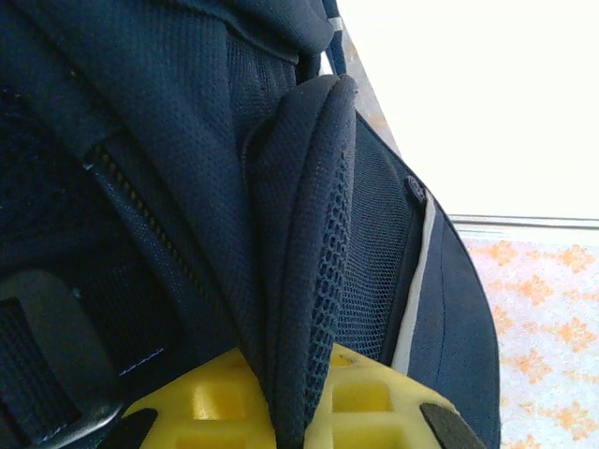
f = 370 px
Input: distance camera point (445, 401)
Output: Roughly 0.063 m.
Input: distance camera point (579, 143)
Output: Roughly 0.521 m.
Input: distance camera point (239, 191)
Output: Roughly 0.074 m.
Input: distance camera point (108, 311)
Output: Roughly 0.083 m.
